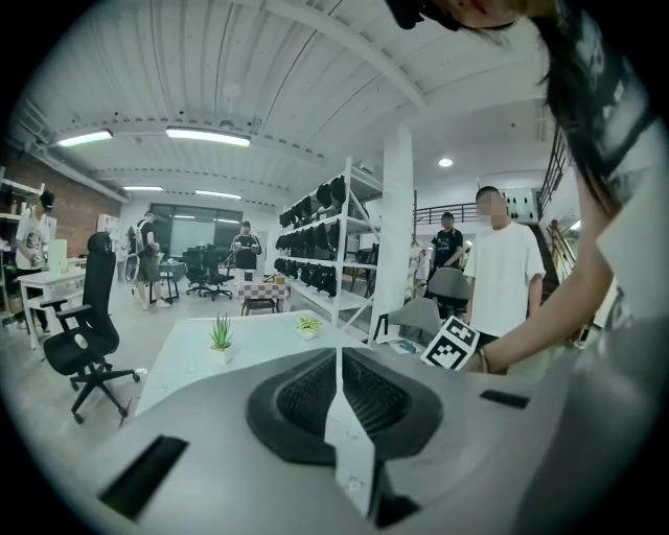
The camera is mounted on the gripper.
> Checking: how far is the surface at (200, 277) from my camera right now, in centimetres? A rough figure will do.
294 centimetres, roughly.
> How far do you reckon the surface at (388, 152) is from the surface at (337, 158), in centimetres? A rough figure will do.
Somewhere around 141 centimetres.
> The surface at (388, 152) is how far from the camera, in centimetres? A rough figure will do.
Close to 149 centimetres.
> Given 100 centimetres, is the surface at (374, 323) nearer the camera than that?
no
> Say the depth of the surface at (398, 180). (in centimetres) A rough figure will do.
142 centimetres or so.
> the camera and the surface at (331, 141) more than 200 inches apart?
no
